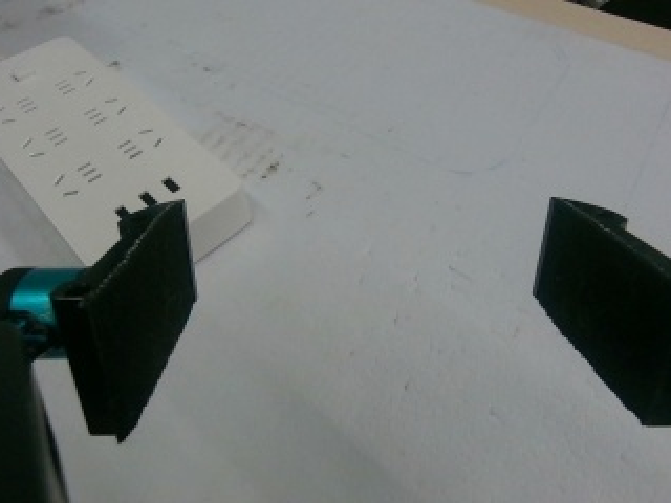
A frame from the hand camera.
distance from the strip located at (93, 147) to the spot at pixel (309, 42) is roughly 19.6 centimeters
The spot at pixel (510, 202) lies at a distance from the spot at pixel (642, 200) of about 7.7 centimeters.
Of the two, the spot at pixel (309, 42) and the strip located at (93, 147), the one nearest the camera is the strip located at (93, 147).
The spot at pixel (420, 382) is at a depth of 20.6 centimeters.
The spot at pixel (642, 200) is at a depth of 26.6 centimeters.
